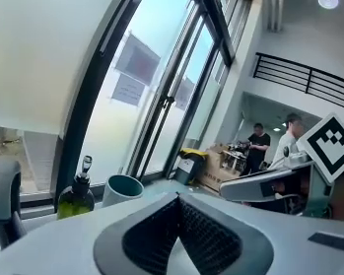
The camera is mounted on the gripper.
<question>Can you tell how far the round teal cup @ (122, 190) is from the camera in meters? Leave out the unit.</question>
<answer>0.34</answer>
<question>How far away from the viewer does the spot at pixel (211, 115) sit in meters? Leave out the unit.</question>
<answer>3.02</answer>
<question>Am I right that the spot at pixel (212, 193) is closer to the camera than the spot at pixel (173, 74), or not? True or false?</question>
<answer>false</answer>
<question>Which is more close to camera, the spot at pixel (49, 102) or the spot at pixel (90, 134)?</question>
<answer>spot at pixel (49, 102)</answer>
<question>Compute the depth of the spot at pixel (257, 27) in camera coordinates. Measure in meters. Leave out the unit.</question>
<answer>2.76</answer>
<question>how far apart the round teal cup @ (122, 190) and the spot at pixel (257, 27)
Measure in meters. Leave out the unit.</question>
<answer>4.34</answer>
